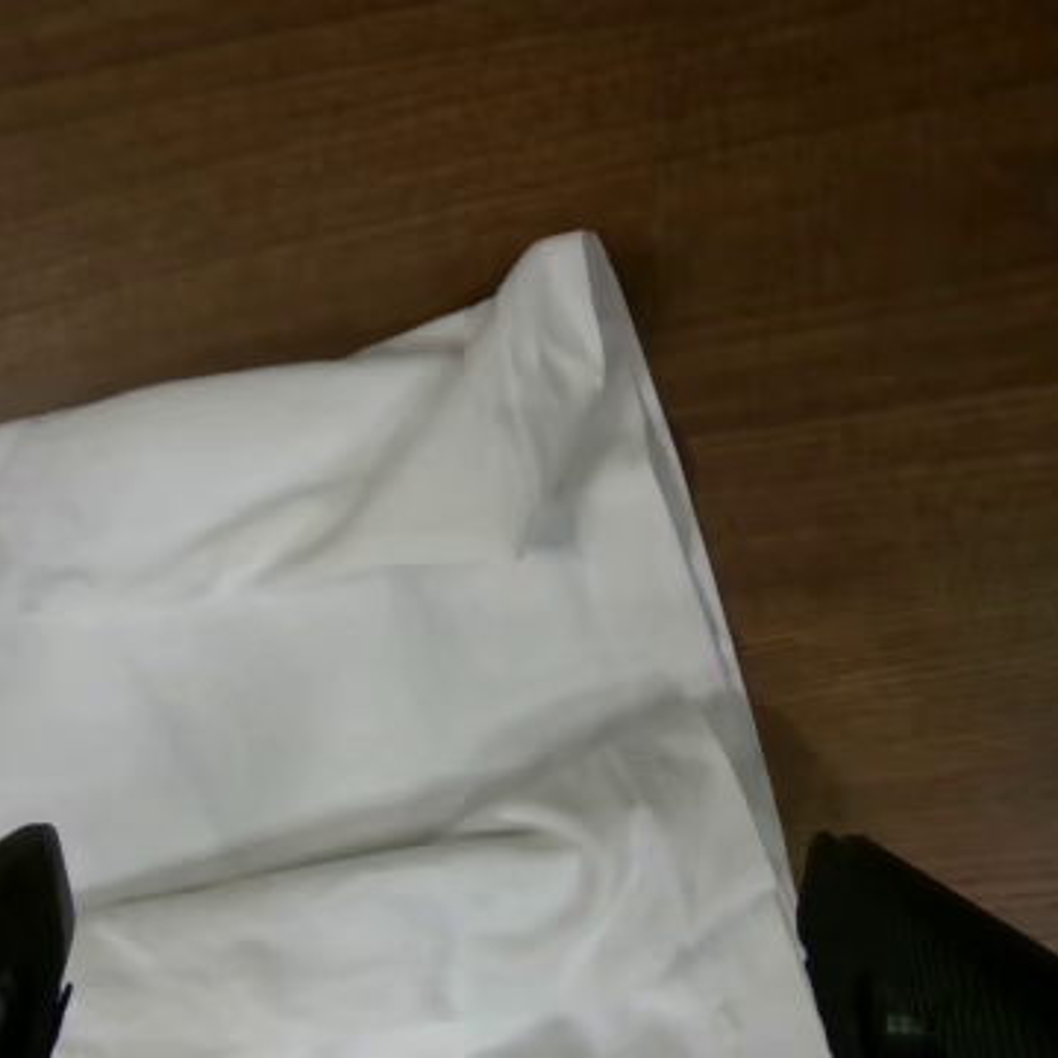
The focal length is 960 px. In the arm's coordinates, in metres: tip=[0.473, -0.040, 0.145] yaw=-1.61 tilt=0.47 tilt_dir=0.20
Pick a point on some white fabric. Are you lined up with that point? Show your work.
White fabric: pixel (271, 621)
Going straight down, the gripper lands at: (529, 679)
Gap right in the image ≈ -0.070 m
Gap up in the image ≈ 0.013 m
Image right, in the arm's axes = (cos(yaw), sin(yaw)) = (cos(-1.61), sin(-1.61)) = (-0.039, -0.999)
Image up, in the arm's axes = (-sin(yaw), cos(yaw)) = (0.999, -0.039)
Move = gap right × image right + gap up × image up = -0.070 × (-0.039, -0.999) + 0.013 × (0.999, -0.039) = (0.016, 0.069) m
New position = tip + move = (0.473, -0.040) + (0.016, 0.069) = (0.489, 0.029) m
Length of the move = √(0.016² + 0.069²) = 0.071 m
Lined up (within 0.02 m)? 0.071 ≥ 0.02, so no
